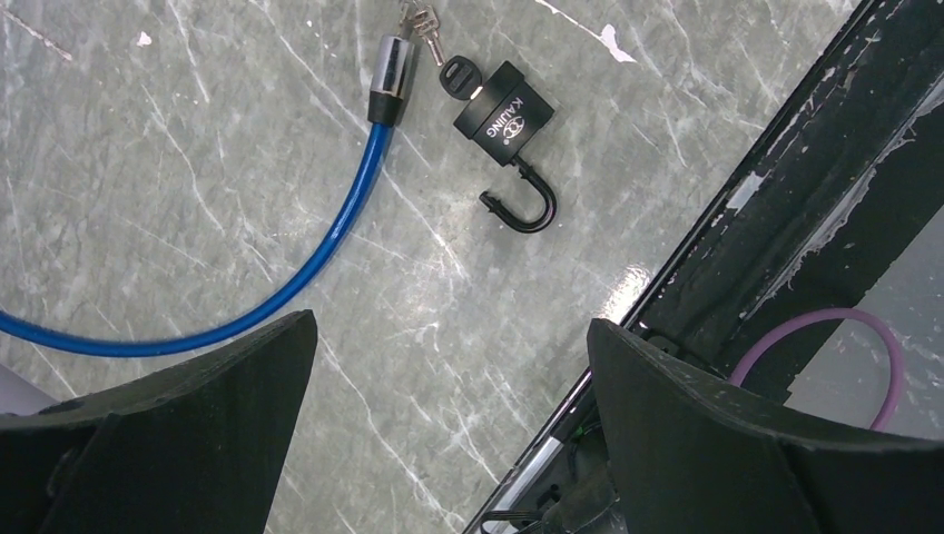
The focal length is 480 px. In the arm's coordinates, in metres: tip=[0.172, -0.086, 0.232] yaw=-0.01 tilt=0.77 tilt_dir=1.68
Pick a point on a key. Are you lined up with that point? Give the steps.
Key: pixel (424, 30)
Going straight down, the gripper lands at: (496, 257)
Error right in the picture ≈ -0.055 m
Error up in the picture ≈ 0.165 m
Picture right, in the arm's axes = (cos(yaw), sin(yaw)) = (cos(-0.01), sin(-0.01)) = (1.000, -0.010)
Picture up, in the arm's axes = (-sin(yaw), cos(yaw)) = (0.010, 1.000)
Move = error right * picture right + error up * picture up = -0.055 * (1.000, -0.010) + 0.165 * (0.010, 1.000) = (-0.053, 0.166) m
New position = tip + move = (0.172, -0.086) + (-0.053, 0.166) = (0.119, 0.080) m
Length of the move = sqrt((-0.053)^2 + 0.166^2) = 0.174 m
Lined up (within 0.02 m)? 0.174 >= 0.02, so no
